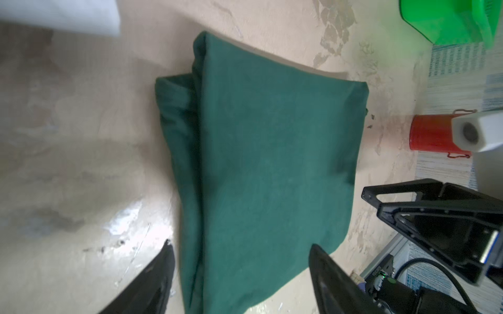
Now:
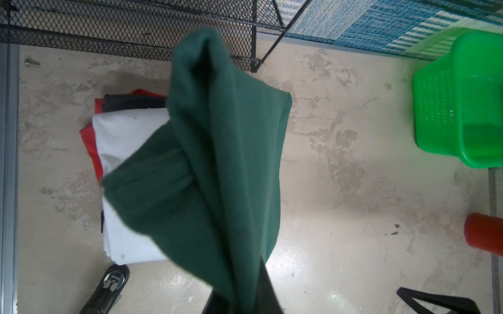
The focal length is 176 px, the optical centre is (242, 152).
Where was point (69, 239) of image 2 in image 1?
out of view
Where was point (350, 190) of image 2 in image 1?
[337, 44]
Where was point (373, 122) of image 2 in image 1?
out of view
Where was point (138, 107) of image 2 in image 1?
out of view
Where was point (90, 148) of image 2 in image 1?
out of view
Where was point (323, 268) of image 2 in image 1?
hidden
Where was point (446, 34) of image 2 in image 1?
out of view
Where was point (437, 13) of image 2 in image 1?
out of view
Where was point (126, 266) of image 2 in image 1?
out of view
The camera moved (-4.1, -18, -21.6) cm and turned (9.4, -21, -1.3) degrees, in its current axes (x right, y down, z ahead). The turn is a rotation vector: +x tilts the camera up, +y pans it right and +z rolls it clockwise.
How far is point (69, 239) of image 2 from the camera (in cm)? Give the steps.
Same point in image 1: out of view, so can't triangulate
Depth ≈ 28.4 cm
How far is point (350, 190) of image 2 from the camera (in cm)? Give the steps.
Same point in image 1: (337, 44)
Lens distortion: small, but non-square pixels can throw off triangulation
Depth ≈ 40.8 cm
